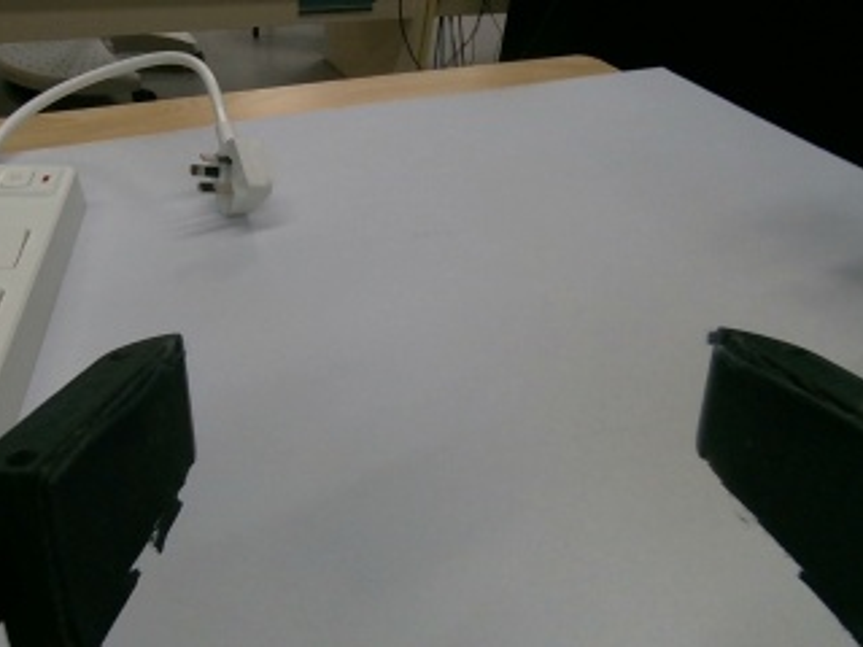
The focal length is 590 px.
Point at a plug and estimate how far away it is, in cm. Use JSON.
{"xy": [233, 171], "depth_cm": 32.9}
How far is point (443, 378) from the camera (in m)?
0.28
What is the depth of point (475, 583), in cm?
20.8
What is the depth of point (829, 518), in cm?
7.1
